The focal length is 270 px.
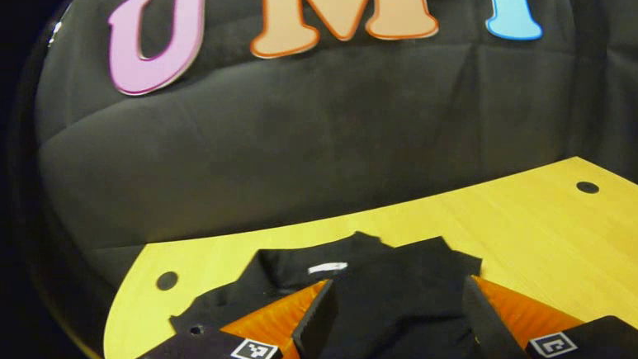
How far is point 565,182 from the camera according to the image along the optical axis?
386mm

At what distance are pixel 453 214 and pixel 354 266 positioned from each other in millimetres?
220

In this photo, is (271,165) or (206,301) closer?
(206,301)

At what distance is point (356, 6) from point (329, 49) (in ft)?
0.340

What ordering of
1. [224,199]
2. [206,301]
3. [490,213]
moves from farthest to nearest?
[224,199]
[490,213]
[206,301]

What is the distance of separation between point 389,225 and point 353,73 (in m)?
0.308

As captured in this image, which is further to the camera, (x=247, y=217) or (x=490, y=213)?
(x=247, y=217)

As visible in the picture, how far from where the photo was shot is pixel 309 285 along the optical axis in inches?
12.68

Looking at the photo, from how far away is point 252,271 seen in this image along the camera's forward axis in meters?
0.343

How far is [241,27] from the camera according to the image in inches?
14.61

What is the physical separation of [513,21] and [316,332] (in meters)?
0.657

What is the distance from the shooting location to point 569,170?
0.427 meters

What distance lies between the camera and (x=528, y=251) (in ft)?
0.886

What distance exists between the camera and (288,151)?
474 mm

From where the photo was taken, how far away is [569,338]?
0.039 m

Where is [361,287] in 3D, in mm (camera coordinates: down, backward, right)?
(144, -280, 43)

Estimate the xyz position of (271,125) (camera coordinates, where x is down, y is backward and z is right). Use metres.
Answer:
(-0.106, -0.451, -0.087)

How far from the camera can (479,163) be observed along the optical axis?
48.7cm

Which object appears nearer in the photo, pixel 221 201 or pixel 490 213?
pixel 490 213

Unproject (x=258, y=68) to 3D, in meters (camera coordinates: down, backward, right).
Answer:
(-0.210, -0.407, -0.116)

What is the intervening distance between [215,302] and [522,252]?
43.6 cm

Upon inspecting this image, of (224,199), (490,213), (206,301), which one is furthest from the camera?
(224,199)

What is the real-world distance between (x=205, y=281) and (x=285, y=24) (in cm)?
48.4
